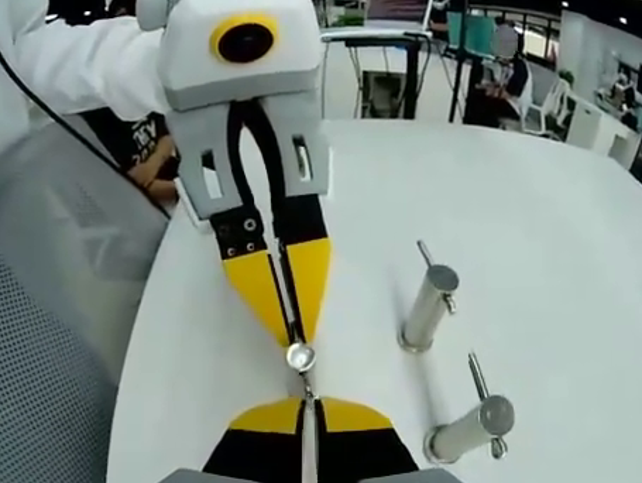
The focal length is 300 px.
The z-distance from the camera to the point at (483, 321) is 202mm.
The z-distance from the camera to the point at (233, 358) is 182mm.
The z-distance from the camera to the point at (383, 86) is 2242mm.
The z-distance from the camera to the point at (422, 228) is 284mm.
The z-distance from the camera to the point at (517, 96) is 1686mm.
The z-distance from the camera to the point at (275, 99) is 144mm.
